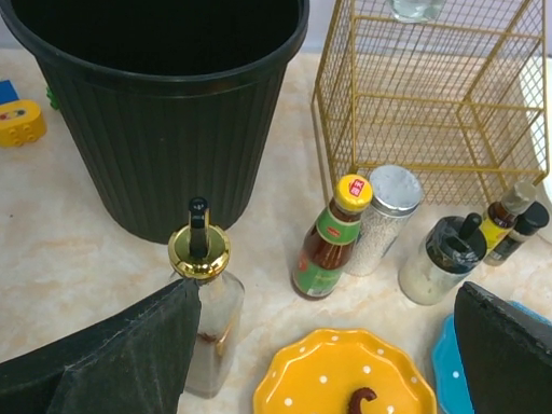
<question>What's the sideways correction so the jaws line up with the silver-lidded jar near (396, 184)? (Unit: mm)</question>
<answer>74 millimetres right</answer>
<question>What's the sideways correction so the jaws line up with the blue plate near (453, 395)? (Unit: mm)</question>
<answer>145 millimetres right</answer>
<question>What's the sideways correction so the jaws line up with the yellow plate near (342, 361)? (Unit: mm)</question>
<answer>21 millimetres right</answer>
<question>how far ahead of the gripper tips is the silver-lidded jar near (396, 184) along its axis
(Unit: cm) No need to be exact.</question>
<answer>26 centimetres</answer>
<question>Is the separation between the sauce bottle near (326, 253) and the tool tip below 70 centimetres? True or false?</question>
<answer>True</answer>
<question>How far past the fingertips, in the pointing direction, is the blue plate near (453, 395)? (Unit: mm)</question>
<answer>114 millimetres</answer>
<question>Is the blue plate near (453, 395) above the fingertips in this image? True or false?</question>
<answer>False</answer>
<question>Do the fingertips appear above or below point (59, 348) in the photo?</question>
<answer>Above</answer>
